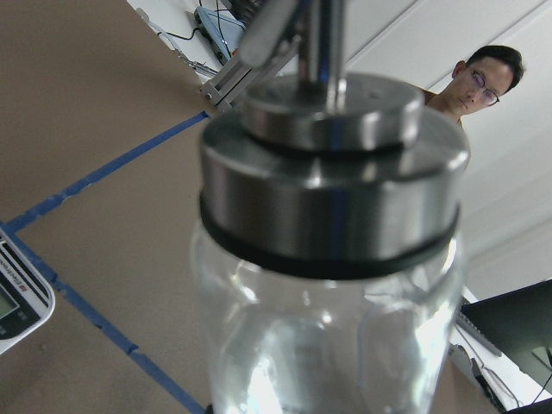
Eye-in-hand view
<question>closest to cam between the surface at [153, 248] and the surface at [205, 98]?</question>
<answer>The surface at [153, 248]</answer>
<question>Which is farther out, the surface at [35, 187] or the surface at [84, 159]?</question>
<answer>The surface at [84, 159]</answer>
<question>Between the surface at [84, 159] and the surface at [35, 187], what's the distance?</question>
<answer>0.061 meters</answer>
<question>How far away from the viewer does the surface at [162, 114] sit?</question>
<answer>0.510 meters</answer>
<question>Between the surface at [52, 155] and the surface at [161, 340], how far is it?</question>
<answer>0.190 meters</answer>
<question>what depth is the surface at [52, 155] at</question>
<answer>0.356 meters</answer>
